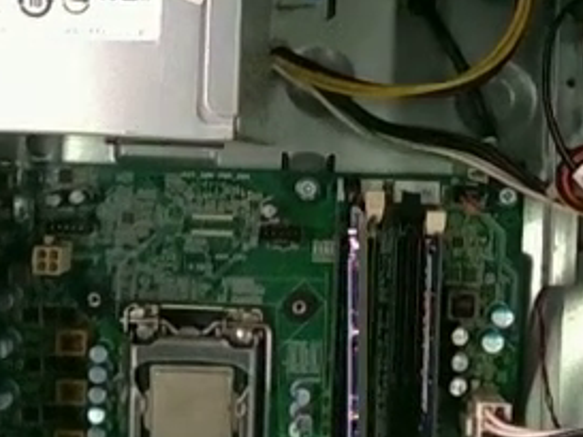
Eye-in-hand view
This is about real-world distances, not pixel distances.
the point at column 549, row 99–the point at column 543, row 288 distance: 7.1 cm
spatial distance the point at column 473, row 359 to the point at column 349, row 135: 9.3 cm
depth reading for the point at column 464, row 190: 30.5 cm
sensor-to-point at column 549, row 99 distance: 30.3 cm
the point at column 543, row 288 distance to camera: 31.6 cm
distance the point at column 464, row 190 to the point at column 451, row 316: 4.5 cm
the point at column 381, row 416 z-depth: 30.8 cm
